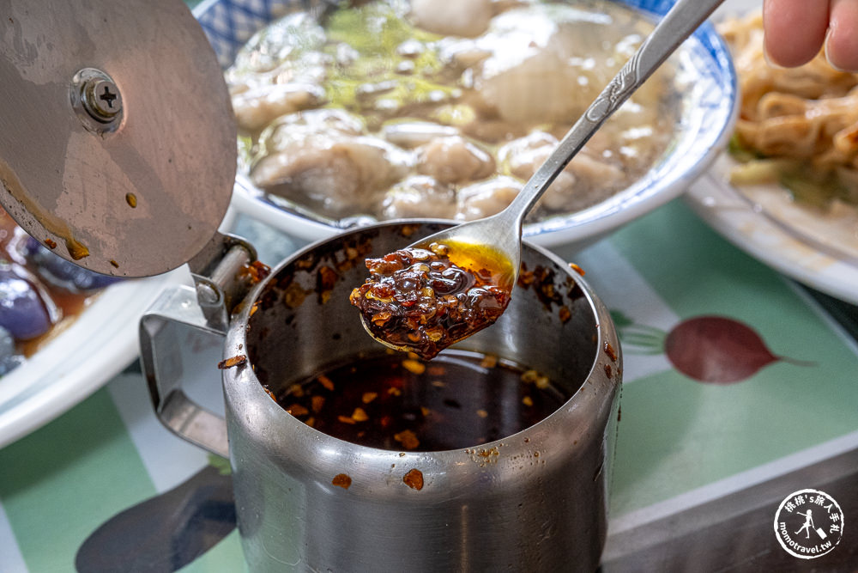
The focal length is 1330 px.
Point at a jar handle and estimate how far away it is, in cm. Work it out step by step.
Position in the image: (172, 364)
Endpoints: (164, 292), (195, 443)
Span in the image = sqrt((195 - 164)^2 + (443 - 292)^2) = 154 px
Real span ≈ 3.3 cm
Distance from the camera = focal length * real span / span in the image = 1330 * 3.3 / 154 = 28.5 cm
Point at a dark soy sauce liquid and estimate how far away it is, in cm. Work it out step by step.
Position in the image: (424, 402)
Endpoints: (280, 402), (568, 397)
Span in the image = sqrt((568 - 280)^2 + (402 - 397)^2) = 288 px
Real span ≈ 6.3 cm
Distance from the camera = focal length * real span / span in the image = 1330 * 6.3 / 288 = 29.1 cm
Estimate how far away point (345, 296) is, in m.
0.293
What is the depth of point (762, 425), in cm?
31.4
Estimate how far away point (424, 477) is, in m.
0.231
